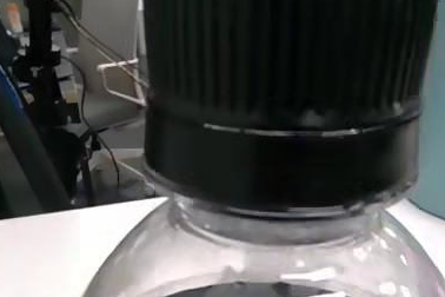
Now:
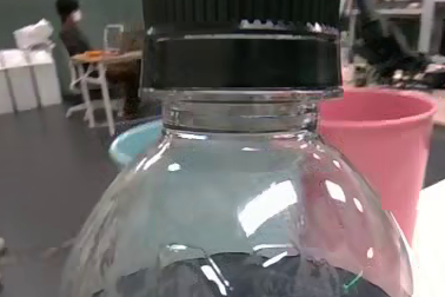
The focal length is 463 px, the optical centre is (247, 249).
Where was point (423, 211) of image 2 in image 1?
out of view
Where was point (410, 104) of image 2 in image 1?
out of view
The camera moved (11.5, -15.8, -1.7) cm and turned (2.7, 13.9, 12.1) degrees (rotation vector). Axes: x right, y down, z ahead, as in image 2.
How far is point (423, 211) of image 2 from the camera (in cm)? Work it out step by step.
Match in image 1: out of view, so can't triangulate
Depth ~ 74.5 cm
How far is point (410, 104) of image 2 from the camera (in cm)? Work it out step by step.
Match in image 1: out of view, so can't triangulate
Depth ~ 49.3 cm
